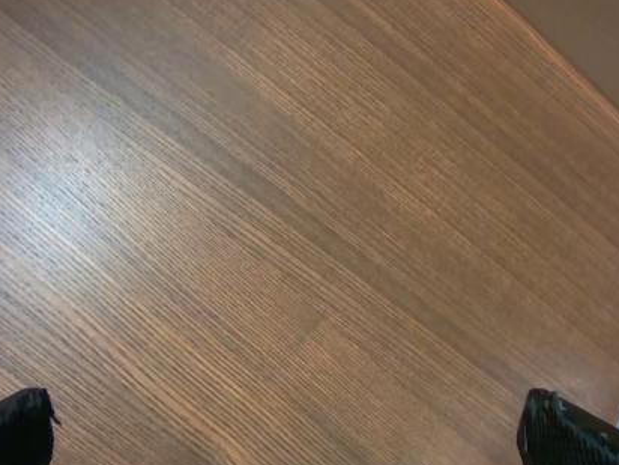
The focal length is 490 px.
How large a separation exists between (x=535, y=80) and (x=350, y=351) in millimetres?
252

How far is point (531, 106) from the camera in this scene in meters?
0.371

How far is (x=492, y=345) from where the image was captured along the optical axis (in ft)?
1.055

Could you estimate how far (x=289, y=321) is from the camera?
0.946 ft

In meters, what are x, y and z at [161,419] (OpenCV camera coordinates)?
(-0.080, 0.101, 0.258)

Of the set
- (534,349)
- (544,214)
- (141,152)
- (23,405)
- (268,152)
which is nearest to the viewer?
(23,405)

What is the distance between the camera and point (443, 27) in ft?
1.195

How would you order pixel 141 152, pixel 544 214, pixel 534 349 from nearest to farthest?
pixel 141 152 < pixel 534 349 < pixel 544 214

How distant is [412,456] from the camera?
0.291m

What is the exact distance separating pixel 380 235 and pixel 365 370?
85 mm

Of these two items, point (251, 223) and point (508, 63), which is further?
point (508, 63)

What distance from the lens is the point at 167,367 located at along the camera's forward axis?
0.867ft

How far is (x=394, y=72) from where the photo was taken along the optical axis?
0.344 meters

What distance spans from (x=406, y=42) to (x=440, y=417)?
255 mm

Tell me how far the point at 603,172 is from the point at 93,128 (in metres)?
0.362

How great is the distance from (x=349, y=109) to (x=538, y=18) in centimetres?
17.4

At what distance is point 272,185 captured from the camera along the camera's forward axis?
30.3 cm

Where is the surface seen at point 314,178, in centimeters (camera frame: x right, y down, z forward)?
(0.3, -3.4, 31.1)

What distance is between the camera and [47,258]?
0.259 m

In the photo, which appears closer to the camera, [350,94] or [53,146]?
[53,146]

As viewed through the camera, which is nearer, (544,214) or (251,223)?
(251,223)

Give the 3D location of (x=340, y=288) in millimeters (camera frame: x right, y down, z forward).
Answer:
(19, 34, 301)

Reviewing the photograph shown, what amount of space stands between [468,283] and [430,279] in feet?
0.090
